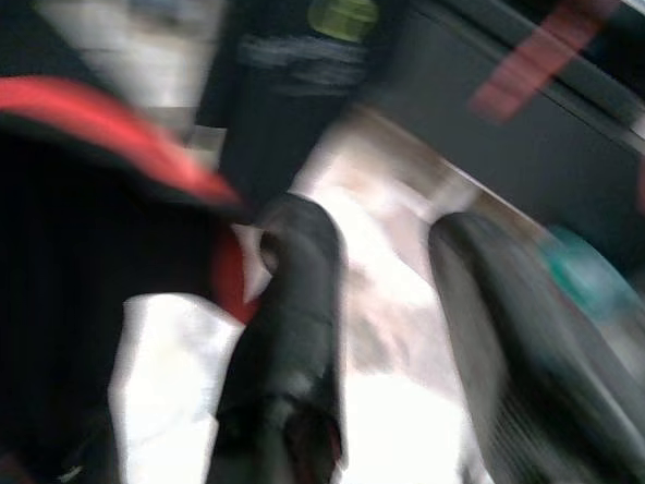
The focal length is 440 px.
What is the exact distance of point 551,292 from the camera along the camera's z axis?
0.06 metres

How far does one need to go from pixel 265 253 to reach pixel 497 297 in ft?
0.13

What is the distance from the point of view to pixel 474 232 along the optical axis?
0.08 metres

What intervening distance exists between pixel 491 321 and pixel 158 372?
83.7 centimetres

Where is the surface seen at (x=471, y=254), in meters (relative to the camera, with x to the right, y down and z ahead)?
(0.026, 0.002, 0.076)

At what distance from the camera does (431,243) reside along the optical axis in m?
0.10

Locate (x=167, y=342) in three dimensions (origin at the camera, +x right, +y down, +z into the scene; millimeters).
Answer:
(-295, 191, 839)

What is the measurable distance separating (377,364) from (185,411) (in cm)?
41.9

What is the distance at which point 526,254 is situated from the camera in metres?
0.07

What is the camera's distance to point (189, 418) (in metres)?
0.79

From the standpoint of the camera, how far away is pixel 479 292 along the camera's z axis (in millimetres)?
74

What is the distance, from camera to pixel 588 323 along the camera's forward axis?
63 millimetres

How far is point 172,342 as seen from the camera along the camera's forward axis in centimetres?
84.3

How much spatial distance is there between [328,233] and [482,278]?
0.03m
